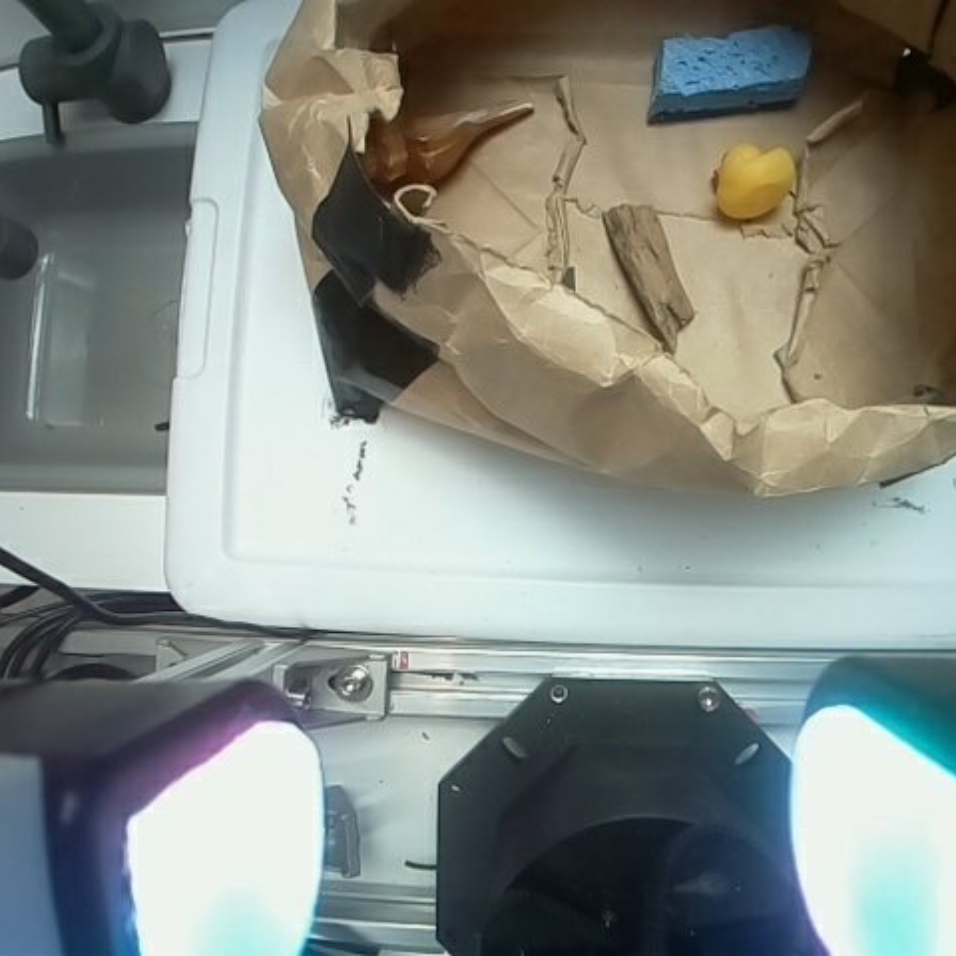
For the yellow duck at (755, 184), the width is 3 cm.
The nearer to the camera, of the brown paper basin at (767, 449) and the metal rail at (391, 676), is the brown paper basin.
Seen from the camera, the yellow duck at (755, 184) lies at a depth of 26 cm.
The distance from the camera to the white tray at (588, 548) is 28 cm.
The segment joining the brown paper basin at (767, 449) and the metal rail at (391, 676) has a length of 19 cm.
